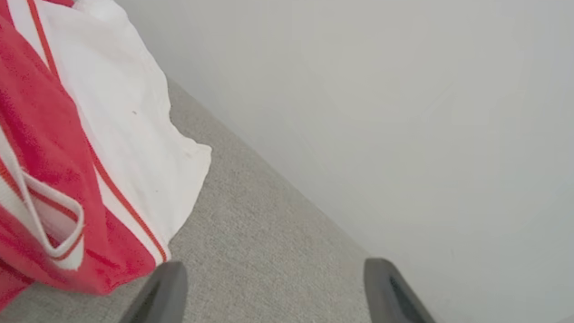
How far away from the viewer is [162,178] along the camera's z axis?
0.863ft

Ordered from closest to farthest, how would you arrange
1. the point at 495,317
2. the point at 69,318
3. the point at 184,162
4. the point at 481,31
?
the point at 69,318
the point at 184,162
the point at 481,31
the point at 495,317

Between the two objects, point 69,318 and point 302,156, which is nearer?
point 69,318

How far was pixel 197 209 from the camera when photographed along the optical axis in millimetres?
280

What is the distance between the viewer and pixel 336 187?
0.590m

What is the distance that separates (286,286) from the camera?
0.292 m

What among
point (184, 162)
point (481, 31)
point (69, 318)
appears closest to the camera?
point (69, 318)

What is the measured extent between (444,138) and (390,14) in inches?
6.48

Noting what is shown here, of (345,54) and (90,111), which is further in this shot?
(345,54)

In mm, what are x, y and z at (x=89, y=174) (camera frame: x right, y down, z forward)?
(-87, 6, 194)

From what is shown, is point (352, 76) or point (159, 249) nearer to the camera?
point (159, 249)

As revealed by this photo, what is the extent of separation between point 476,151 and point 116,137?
0.450 meters

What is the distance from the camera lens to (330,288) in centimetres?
33.0

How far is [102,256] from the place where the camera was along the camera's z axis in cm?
18.7

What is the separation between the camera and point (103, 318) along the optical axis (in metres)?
0.189

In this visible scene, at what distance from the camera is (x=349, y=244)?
1.339 feet

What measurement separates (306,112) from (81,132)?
362 millimetres

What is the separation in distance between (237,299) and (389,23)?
35.2 cm

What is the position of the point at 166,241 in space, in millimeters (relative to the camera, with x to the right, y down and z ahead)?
(-65, 43, 235)

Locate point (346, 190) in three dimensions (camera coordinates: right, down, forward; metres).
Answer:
(0.079, 0.040, 0.592)

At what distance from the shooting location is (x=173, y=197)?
0.263 m

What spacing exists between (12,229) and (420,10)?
44.1 cm

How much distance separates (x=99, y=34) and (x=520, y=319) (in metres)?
0.724
